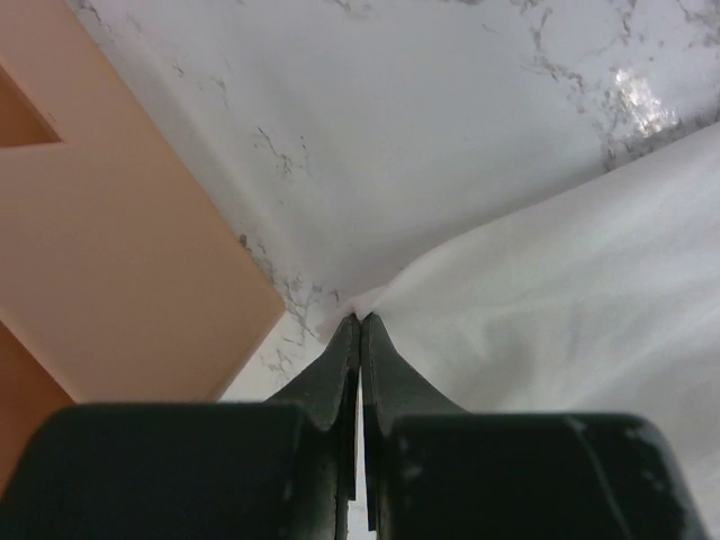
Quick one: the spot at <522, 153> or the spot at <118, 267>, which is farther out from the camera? The spot at <522, 153>.
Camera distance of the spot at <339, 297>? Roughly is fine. 0.17m.
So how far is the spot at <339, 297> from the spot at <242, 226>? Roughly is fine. 0.05m.
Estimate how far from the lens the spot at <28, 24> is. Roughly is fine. 0.13m.
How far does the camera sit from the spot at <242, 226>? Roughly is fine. 0.17m.
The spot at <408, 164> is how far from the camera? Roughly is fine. 0.15m.
